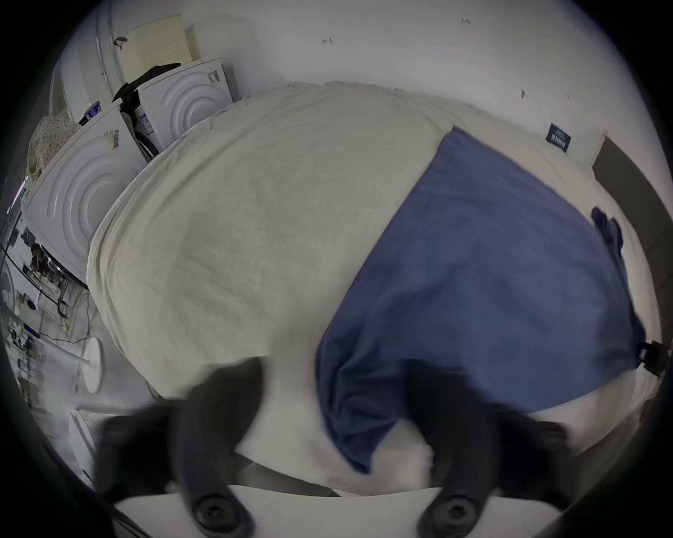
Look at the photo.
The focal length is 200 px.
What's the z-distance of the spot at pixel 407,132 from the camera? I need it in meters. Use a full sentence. The camera is separated from the spot at pixel 407,132 by 0.287 meters.
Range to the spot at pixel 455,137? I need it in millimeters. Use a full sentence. The spot at pixel 455,137 is at a depth of 272 millimeters.
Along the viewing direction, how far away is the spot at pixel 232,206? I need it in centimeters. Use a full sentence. In camera coordinates, the spot at pixel 232,206 has a depth of 21.7 centimeters.
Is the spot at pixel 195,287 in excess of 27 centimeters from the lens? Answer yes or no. No.
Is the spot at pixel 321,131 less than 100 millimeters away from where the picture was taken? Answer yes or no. No.
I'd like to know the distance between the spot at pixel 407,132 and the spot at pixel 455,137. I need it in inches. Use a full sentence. A straight line from the spot at pixel 407,132 to the spot at pixel 455,137 would be 3.7 inches long.
